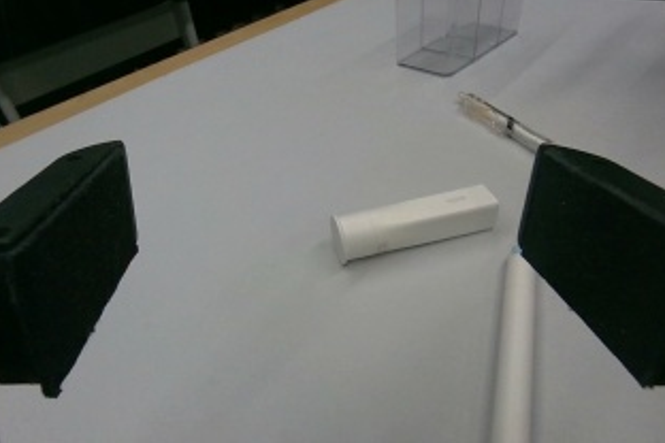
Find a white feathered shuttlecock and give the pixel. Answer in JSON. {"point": null}
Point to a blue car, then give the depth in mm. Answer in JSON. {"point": null, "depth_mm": null}
